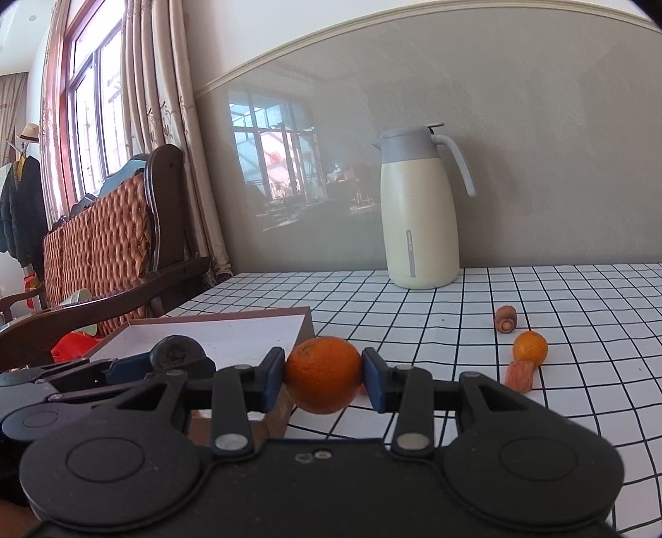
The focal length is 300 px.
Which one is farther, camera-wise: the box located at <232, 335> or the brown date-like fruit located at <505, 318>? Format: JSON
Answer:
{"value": "box"}
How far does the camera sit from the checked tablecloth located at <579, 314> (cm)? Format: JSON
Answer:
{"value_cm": 31.2}
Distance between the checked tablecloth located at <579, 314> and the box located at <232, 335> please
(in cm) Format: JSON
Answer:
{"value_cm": 49.7}
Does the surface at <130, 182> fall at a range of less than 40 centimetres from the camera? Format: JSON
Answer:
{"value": false}
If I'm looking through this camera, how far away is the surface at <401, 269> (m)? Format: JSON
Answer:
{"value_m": 0.511}
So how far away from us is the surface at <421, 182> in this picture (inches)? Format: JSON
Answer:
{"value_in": 17.9}
